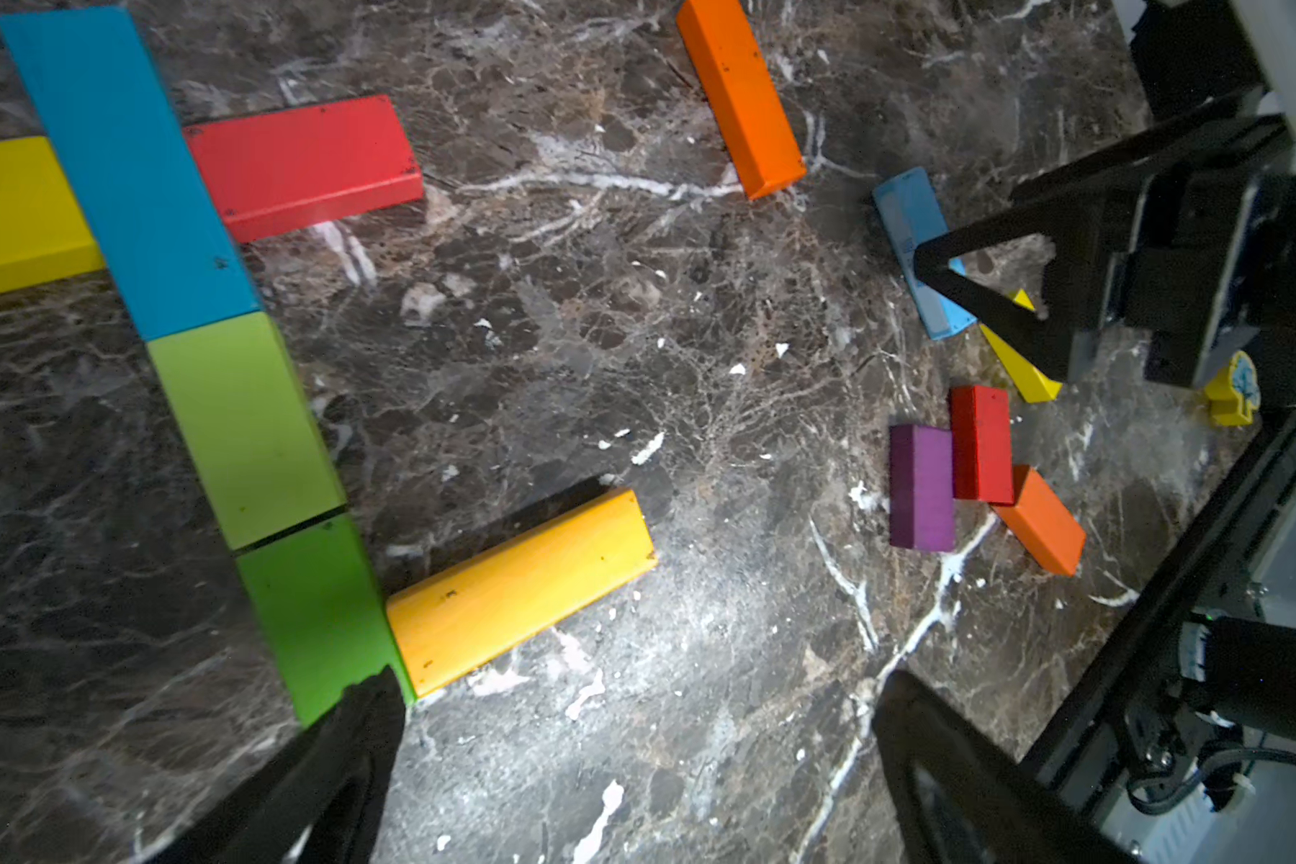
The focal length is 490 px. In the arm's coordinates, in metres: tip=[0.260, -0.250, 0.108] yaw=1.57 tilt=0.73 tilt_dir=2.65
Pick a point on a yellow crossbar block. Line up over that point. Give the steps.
Yellow crossbar block: at (480, 607)
Spot straight below the gripper: (542, 611)
Error right in the image ≈ -0.021 m
Error up in the image ≈ 0.003 m
Image right, in the arm's axes = (cos(yaw), sin(yaw)) = (cos(1.57), sin(1.57)) = (0.001, 1.000)
Image up, in the arm's axes = (-sin(yaw), cos(yaw)) = (-1.000, 0.001)
Move = error right · image right + error up · image up = -0.021 · (0.001, 1.000) + 0.003 · (-1.000, 0.001) = (-0.003, -0.021) m
Target = tip + move = (0.260, -0.250) + (-0.003, -0.021) = (0.257, -0.271) m
Length of the move = √((-0.003)² + (-0.021)²) = 0.021 m
Lined up before the move (within 0.02 m)? 0.021 ≥ 0.02, so no
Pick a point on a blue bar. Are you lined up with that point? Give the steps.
Blue bar: at (82, 58)
Spot straight below the gripper: (542, 611)
Error right in the image ≈ -0.135 m
Error up in the image ≈ 0.151 m
Image right, in the arm's axes = (cos(yaw), sin(yaw)) = (cos(1.57), sin(1.57)) = (0.001, 1.000)
Image up, in the arm's axes = (-sin(yaw), cos(yaw)) = (-1.000, 0.001)
Move = error right · image right + error up · image up = -0.135 · (0.001, 1.000) + 0.151 · (-1.000, 0.001) = (-0.151, -0.135) m
Target = tip + move = (0.260, -0.250) + (-0.151, -0.135) = (0.109, -0.385) m
Length of the move = √((-0.151)² + (-0.135)²) = 0.203 m
Lined up (within 0.02 m)? 0.203 ≥ 0.02, so no
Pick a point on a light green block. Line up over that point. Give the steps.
Light green block: at (226, 370)
Spot straight below the gripper: (542, 611)
Error right in the image ≈ -0.094 m
Error up in the image ≈ 0.071 m
Image right, in the arm's axes = (cos(yaw), sin(yaw)) = (cos(1.57), sin(1.57)) = (0.001, 1.000)
Image up, in the arm's axes = (-sin(yaw), cos(yaw)) = (-1.000, 0.001)
Move = error right · image right + error up · image up = -0.094 · (0.001, 1.000) + 0.071 · (-1.000, 0.001) = (-0.071, -0.094) m
Target = tip + move = (0.260, -0.250) + (-0.071, -0.094) = (0.189, -0.344) m
Length of the move = √((-0.071)² + (-0.094)²) = 0.118 m
Lined up before the move (within 0.02 m)? 0.118 ≥ 0.02, so no
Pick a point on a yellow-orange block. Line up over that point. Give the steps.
Yellow-orange block: at (754, 130)
Spot straight below the gripper: (542, 611)
Error right in the image ≈ 0.093 m
Error up in the image ≈ 0.194 m
Image right, in the arm's axes = (cos(yaw), sin(yaw)) = (cos(1.57), sin(1.57)) = (0.001, 1.000)
Image up, in the arm's axes = (-sin(yaw), cos(yaw)) = (-1.000, 0.001)
Move = error right · image right + error up · image up = 0.093 · (0.001, 1.000) + 0.194 · (-1.000, 0.001) = (-0.194, 0.093) m
Target = tip + move = (0.260, -0.250) + (-0.194, 0.093) = (0.066, -0.157) m
Length of the move = √((-0.194)² + 0.093²) = 0.215 m
Lined up before the move (within 0.02 m)? 0.215 ≥ 0.02, so no
